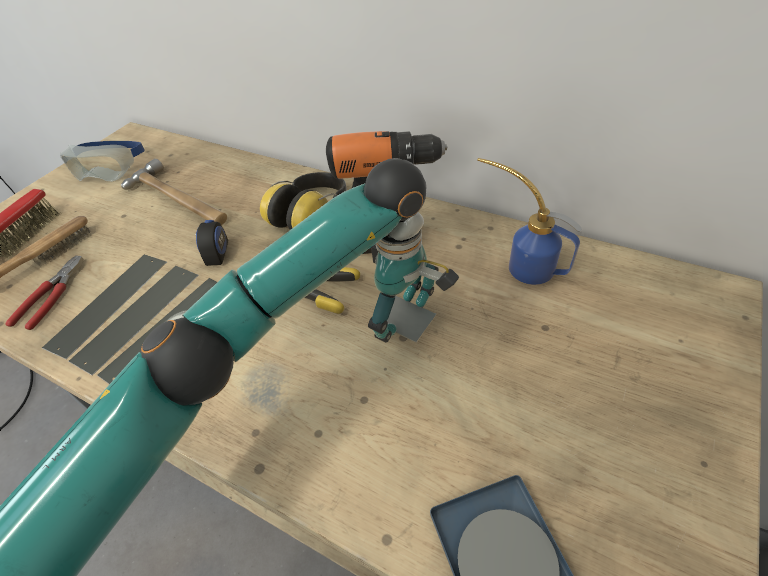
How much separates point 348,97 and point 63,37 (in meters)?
0.842

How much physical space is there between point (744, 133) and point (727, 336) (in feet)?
0.953

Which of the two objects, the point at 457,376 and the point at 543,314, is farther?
the point at 543,314

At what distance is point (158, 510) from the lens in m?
1.484

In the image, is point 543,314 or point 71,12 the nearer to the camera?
point 543,314

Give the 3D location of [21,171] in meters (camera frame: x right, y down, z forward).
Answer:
(-1.481, -0.476, 1.938)

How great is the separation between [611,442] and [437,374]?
24.4 centimetres

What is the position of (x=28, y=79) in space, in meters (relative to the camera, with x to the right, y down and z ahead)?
(-1.065, -0.625, 1.421)

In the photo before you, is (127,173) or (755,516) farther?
(127,173)

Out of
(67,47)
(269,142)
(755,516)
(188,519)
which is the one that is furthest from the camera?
(188,519)

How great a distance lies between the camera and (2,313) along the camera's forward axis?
2.799 ft

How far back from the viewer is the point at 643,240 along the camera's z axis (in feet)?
2.719

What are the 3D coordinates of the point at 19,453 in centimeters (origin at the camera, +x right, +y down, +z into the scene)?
(-126.8, 57.6, 165.0)

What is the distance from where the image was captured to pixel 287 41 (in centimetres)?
89.2

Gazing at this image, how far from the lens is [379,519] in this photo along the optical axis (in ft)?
1.879

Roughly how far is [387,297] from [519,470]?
27.7 cm

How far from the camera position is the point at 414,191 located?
0.524 meters

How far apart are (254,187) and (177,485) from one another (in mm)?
1054

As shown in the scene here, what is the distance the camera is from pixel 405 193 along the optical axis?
0.521 meters

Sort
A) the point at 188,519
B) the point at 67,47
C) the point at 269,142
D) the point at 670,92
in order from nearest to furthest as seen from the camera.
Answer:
the point at 670,92, the point at 269,142, the point at 67,47, the point at 188,519

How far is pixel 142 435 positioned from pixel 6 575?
13.2 centimetres

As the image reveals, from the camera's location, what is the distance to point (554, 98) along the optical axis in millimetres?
733

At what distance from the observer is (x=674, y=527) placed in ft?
1.783
